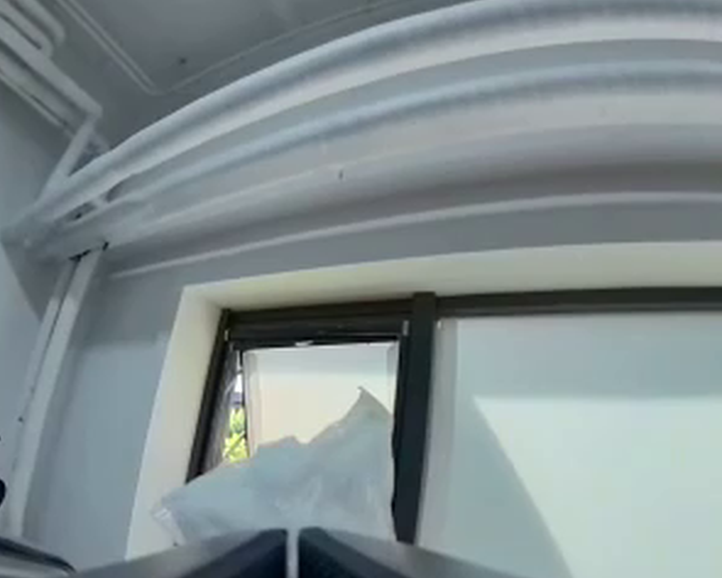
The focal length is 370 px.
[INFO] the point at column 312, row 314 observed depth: 1472 mm
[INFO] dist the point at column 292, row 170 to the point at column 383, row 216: 328 mm
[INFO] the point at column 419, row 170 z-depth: 1126 mm
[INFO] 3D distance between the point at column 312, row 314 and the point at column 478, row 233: 720 mm
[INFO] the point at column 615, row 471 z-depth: 924 mm
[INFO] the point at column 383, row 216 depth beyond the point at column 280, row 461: 1102 mm
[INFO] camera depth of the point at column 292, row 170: 1066 mm
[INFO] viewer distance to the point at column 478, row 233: 1062 mm
